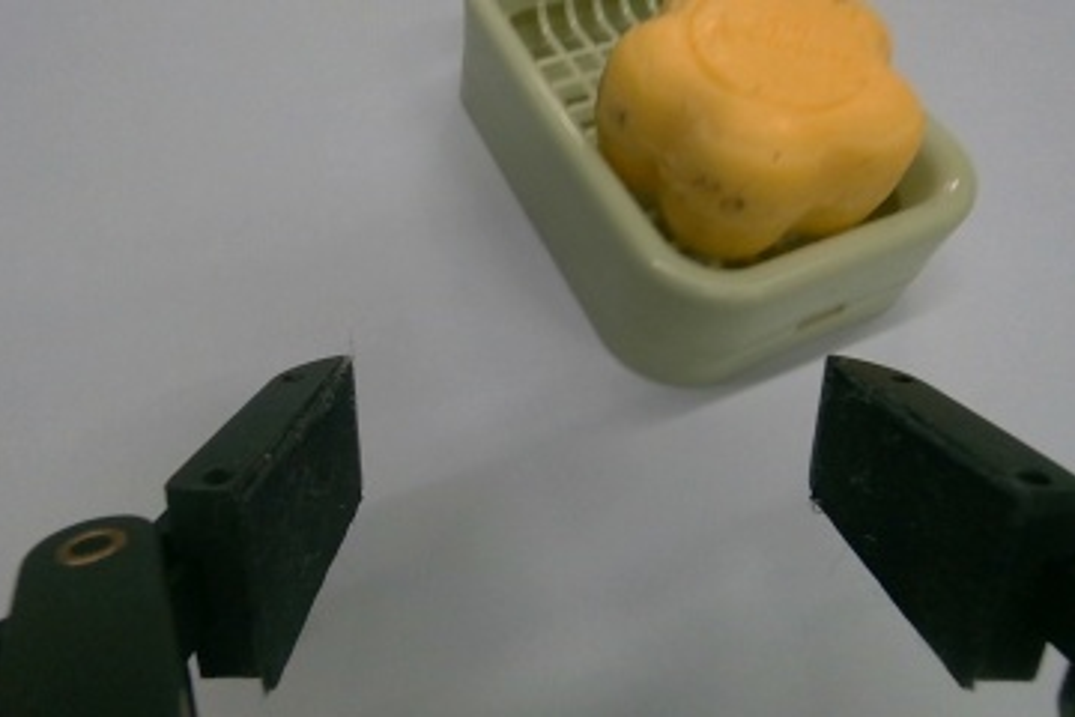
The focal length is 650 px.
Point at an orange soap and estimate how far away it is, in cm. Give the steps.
Location: (756, 120)
Edge pixels: (598, 132), (924, 132)
Size in pixels = 924 - 598 = 326 px
Physical size ≈ 6.5 cm
Depth = focal length × physical size / size in pixels = 650 × 6.5 / 326 = 13.0 cm
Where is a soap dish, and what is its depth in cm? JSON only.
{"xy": [718, 306], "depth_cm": 12.6}
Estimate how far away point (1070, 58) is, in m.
0.215
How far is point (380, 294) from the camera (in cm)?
15.8
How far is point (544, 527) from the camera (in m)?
0.133
